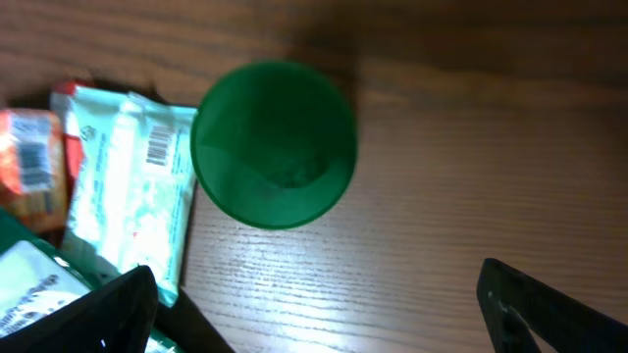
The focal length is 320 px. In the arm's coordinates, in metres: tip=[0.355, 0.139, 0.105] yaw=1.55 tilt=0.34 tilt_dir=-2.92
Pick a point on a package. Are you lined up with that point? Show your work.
Package: at (33, 199)
Going straight down, the gripper lands at: (327, 210)
Error right in the picture: about -0.175 m
Error up in the picture: about 0.010 m
Picture right, in the arm's axes = (cos(yaw), sin(yaw)) = (cos(1.55), sin(1.55)) = (0.021, 1.000)
Picture up, in the arm's axes = (-sin(yaw), cos(yaw)) = (-1.000, 0.021)
Move = error right * picture right + error up * picture up = -0.175 * (0.021, 1.000) + 0.010 * (-1.000, 0.021) = (-0.014, -0.175) m
Goal = tip + move = (0.355, 0.139) + (-0.014, -0.175) = (0.341, -0.036) m
Distance to move = sqrt((-0.014)^2 + (-0.175)^2) = 0.176 m
Lined up (within 0.02 m)? 0.176 >= 0.02, so no
